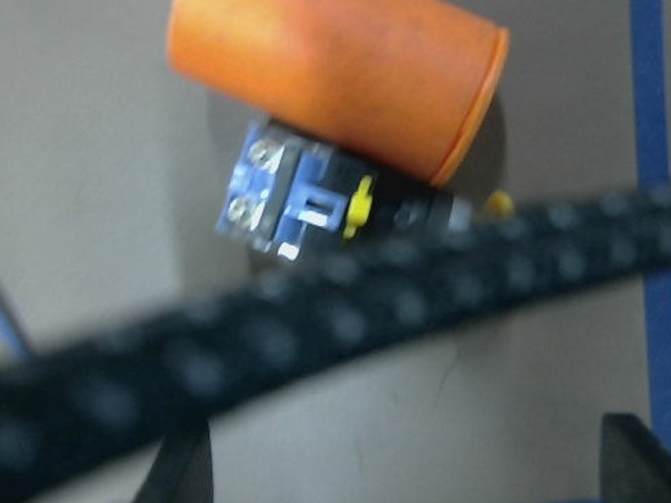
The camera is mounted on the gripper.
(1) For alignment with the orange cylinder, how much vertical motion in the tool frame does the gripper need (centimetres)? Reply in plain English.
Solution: Offset is 9.2 cm up.
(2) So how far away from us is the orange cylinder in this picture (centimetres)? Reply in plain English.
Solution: That's 15.4 cm.
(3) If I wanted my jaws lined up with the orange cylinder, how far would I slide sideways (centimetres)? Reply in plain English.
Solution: 1.1 cm left, approximately.
